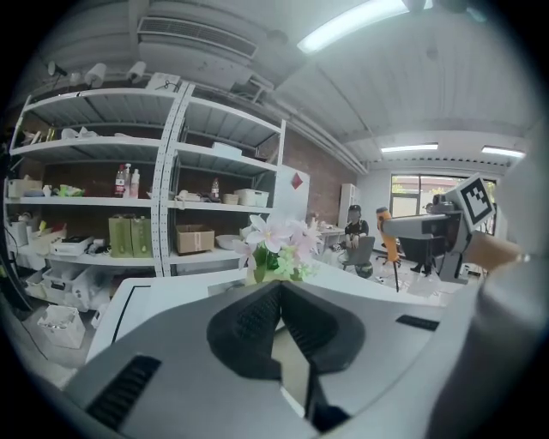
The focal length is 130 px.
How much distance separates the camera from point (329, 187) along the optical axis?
2.996 m

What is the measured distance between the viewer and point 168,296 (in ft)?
0.830

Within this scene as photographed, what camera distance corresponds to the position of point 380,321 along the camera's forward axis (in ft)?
0.138

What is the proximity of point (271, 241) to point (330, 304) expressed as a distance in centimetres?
13.5

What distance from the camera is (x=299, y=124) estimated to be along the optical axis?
6.047 ft

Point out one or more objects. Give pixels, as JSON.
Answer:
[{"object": "screwdriver", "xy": [390, 237]}]

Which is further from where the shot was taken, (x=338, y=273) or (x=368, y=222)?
(x=368, y=222)

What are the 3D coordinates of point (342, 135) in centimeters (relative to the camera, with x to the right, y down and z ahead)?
(155.5, -198.3, 252.4)

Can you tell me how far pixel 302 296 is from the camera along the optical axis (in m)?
0.082

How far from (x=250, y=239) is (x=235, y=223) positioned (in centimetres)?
157.9

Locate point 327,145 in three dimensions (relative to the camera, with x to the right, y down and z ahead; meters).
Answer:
(1.084, -1.581, 2.432)

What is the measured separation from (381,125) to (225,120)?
9.365ft

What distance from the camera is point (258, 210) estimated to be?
115.6cm

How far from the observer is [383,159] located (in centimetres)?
307.3

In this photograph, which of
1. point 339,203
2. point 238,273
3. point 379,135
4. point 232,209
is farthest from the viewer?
point 339,203

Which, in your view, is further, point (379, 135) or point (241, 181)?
point (379, 135)

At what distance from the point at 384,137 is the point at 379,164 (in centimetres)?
159.3

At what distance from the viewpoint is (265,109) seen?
5.046 feet
